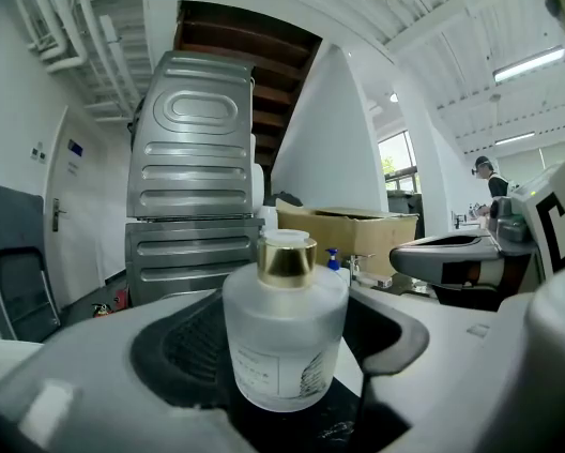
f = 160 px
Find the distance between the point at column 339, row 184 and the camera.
1.224 m or so.
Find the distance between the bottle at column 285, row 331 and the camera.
0.057 m or so.
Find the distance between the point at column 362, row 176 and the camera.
1.032 m or so.
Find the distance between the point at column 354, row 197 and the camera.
1.111 m or so.
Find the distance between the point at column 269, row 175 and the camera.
2.297 m or so.
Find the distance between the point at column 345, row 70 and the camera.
0.948 m or so.
